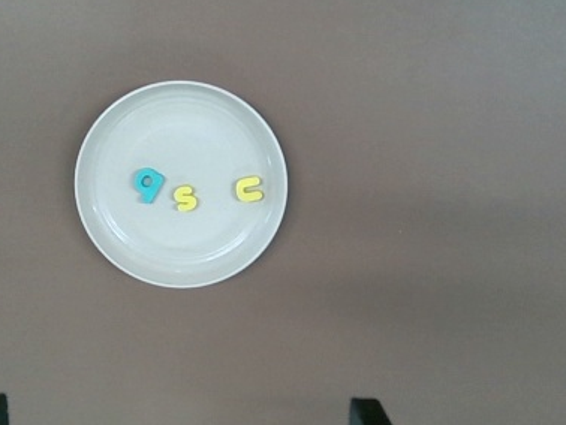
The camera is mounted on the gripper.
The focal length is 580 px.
the plate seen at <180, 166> forward distance from tips along the approach axis (centimeters): 40.3
pre-approach fingertip alignment for the plate (centimeters): left by 2.6, up by 4.5
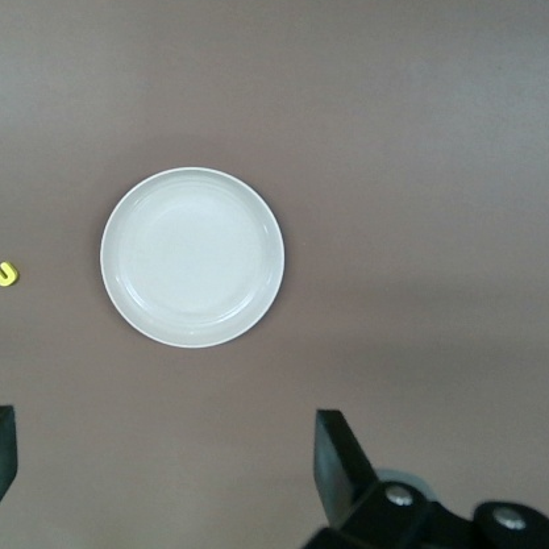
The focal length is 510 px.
the plate seen at <192, 249> forward distance from tips along the approach axis (centimeters): 40.8
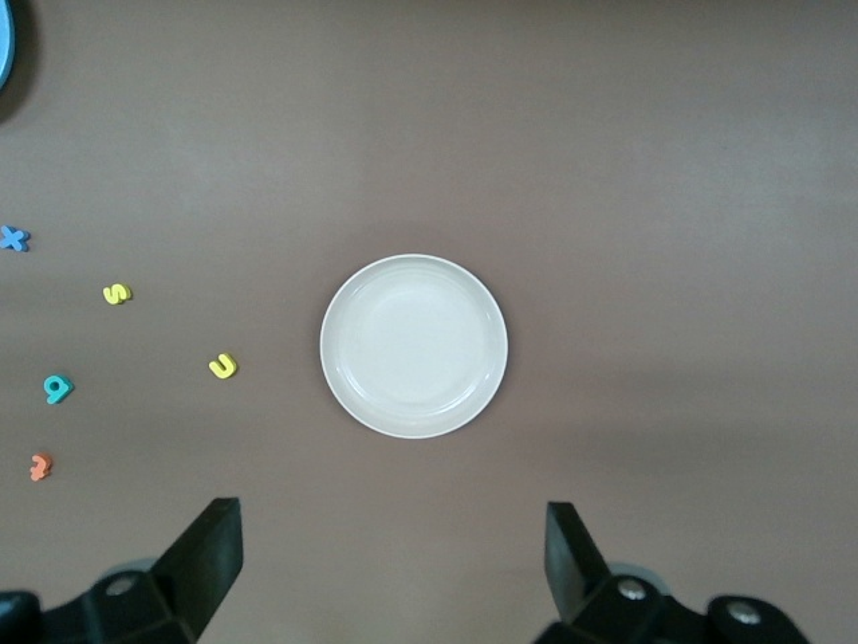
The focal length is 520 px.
the plate seen at <412, 348> forward distance from tips along the approach axis (centimeters): 40.8
